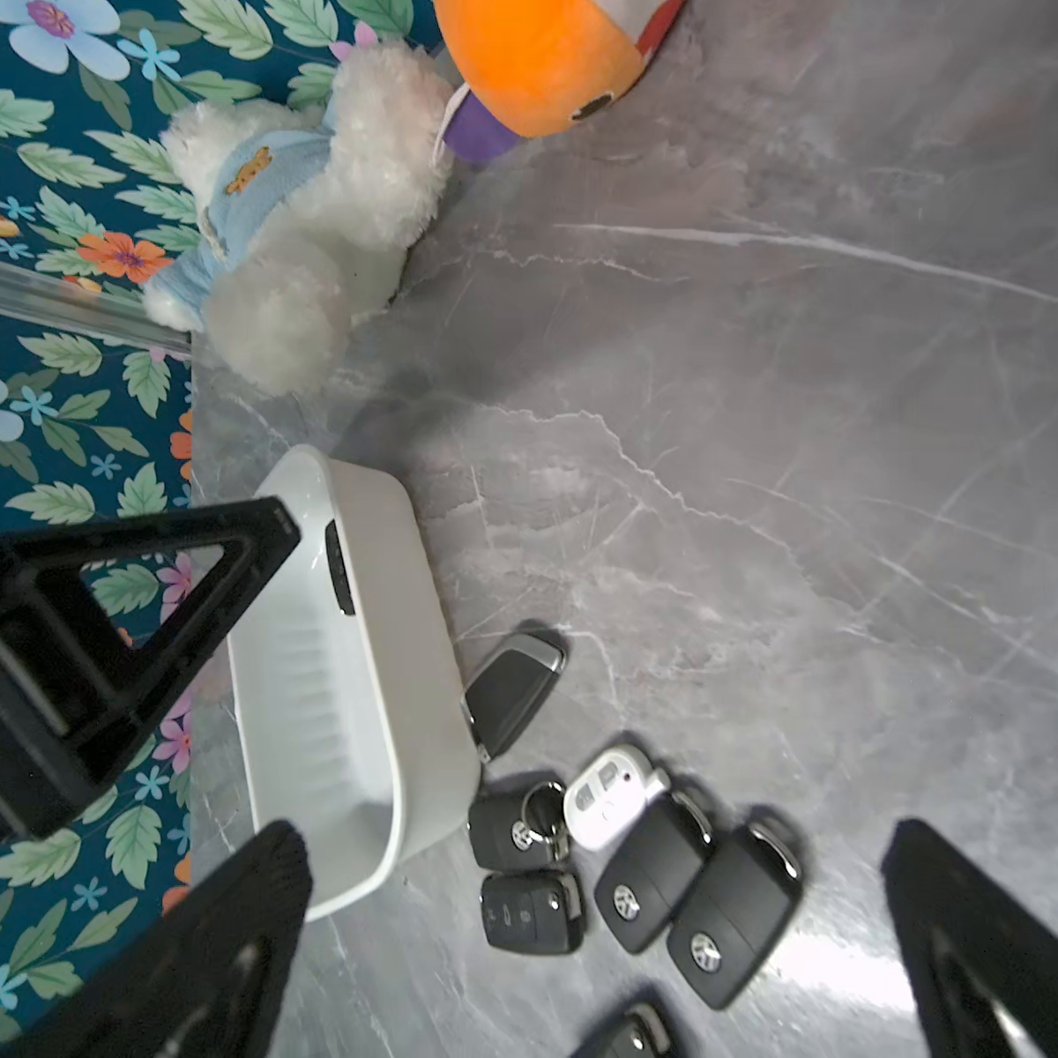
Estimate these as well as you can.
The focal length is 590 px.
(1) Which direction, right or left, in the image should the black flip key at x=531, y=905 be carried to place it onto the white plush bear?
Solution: Left.
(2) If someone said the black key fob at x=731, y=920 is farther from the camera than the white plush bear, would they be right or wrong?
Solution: Wrong.
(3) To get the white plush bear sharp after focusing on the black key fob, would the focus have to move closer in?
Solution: No.
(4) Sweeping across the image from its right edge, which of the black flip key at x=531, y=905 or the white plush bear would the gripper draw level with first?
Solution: The black flip key.
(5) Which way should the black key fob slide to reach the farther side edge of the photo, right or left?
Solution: Left.
